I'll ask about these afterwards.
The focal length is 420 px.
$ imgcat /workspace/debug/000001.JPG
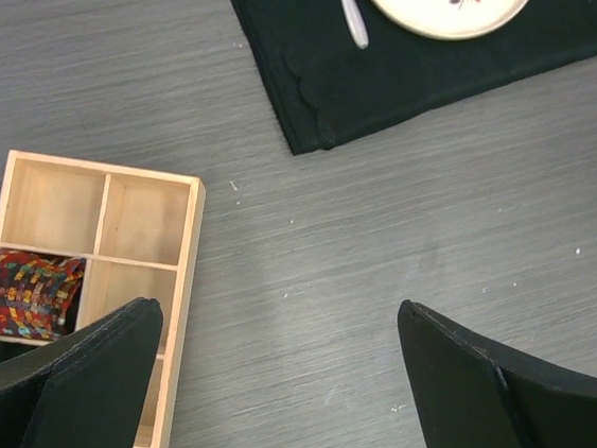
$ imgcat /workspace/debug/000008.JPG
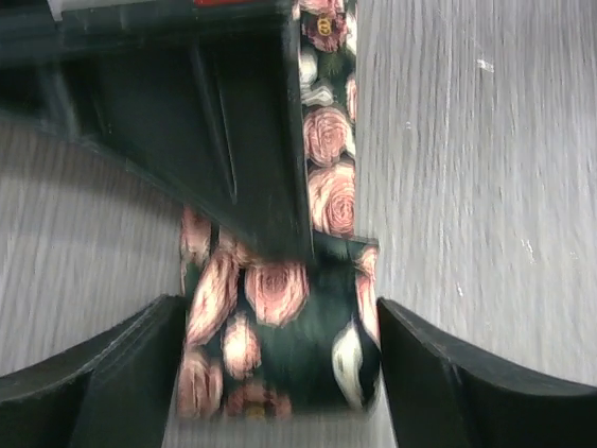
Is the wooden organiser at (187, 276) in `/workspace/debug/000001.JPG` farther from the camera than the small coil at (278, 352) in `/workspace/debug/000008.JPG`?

yes

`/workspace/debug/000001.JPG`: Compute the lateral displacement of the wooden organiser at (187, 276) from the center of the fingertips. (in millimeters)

left 84 millimeters

